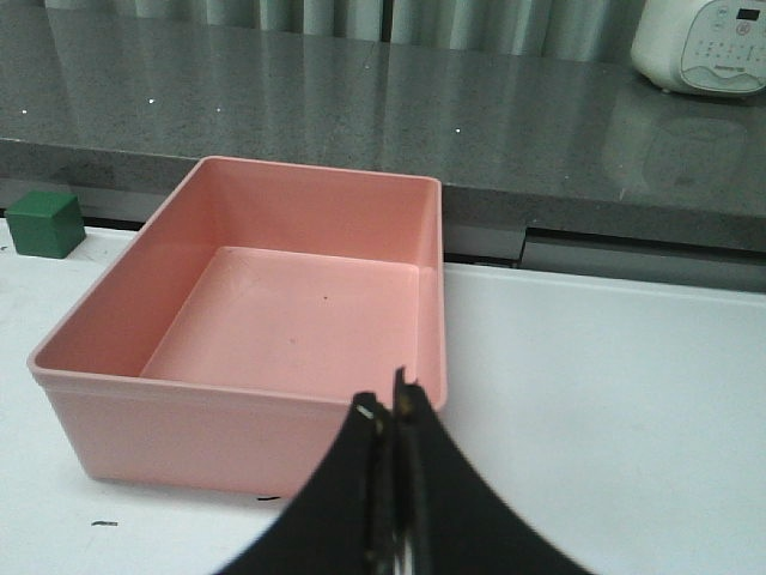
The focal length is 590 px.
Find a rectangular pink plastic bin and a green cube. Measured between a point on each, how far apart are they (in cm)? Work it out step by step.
Rectangular pink plastic bin: pixel (275, 294), depth ≈ 57.0 cm
Green cube: pixel (46, 227), depth ≈ 58.1 cm
Difference in the image plane ≈ 23.5 cm
Depth difference = 58.1 - 57.0 = 1.1 cm
Total distance = √(difference in the image plane² + depth difference²) = √(23.5² + 1.1²) = 23.5 cm
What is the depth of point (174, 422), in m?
0.347
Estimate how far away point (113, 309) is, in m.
0.418
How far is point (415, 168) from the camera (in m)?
0.628
